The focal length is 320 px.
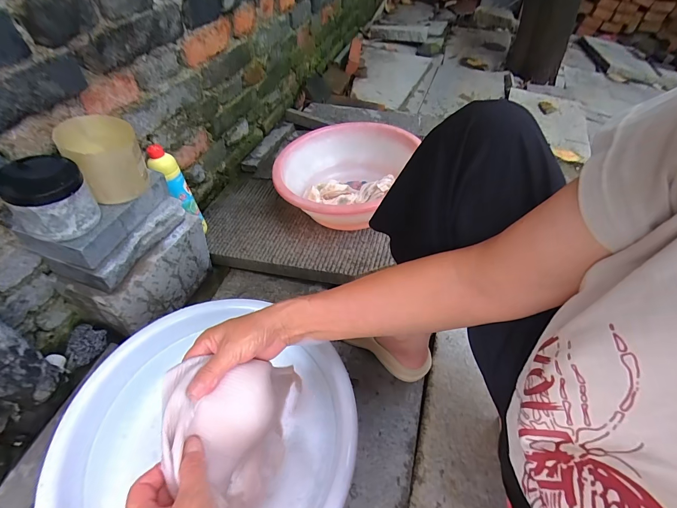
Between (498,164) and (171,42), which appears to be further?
(171,42)

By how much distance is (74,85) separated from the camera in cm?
48.9

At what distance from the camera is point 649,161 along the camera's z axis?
0.193 meters

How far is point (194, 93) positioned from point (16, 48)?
1.126 feet

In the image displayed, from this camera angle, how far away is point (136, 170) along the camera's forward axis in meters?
0.507

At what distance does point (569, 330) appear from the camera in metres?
0.211

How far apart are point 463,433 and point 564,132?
3.859ft

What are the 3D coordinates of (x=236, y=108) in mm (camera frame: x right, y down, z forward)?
(-284, -404, 898)

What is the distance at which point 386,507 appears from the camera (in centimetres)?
51.4

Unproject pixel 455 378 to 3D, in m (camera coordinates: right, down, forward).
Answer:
(0.232, 0.247, 0.644)

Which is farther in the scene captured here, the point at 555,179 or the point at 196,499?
the point at 555,179

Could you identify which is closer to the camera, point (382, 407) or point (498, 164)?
point (498, 164)

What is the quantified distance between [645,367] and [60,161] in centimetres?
63.7

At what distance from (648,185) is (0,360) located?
67.8 centimetres

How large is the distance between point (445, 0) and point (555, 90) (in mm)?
1005

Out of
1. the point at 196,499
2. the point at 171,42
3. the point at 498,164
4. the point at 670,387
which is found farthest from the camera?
the point at 171,42

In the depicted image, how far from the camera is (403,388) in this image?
2.065 ft

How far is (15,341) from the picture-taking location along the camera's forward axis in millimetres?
431

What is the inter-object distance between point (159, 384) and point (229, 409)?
28.7 cm

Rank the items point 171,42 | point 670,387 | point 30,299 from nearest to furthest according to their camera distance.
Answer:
point 670,387 → point 30,299 → point 171,42

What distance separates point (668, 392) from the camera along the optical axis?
0.174 metres

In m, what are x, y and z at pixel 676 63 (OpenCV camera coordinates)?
(1.712, -0.966, 1.640)

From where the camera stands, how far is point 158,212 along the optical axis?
1.912ft
